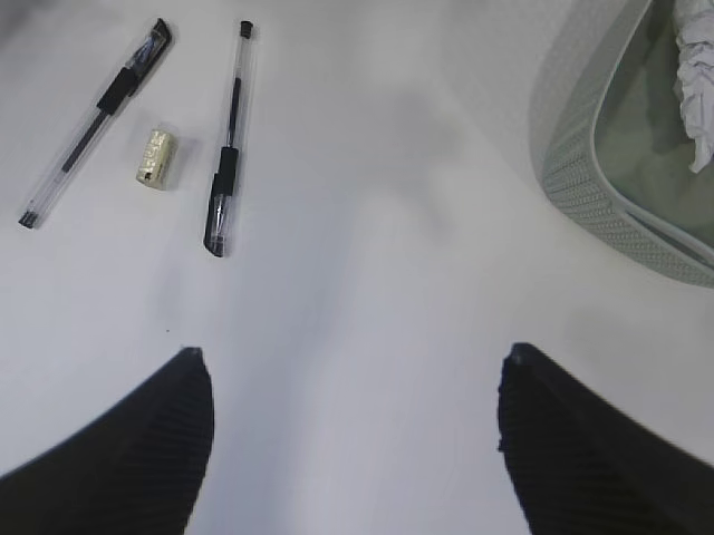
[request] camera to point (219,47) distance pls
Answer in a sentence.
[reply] From where the picture was taken, point (219,47) is about 35.4 centimeters away.
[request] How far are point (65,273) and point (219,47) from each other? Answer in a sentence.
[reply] Point (219,47) lies at a distance from point (65,273) of about 17.0 centimeters.
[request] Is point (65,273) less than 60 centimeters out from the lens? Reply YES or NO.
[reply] YES
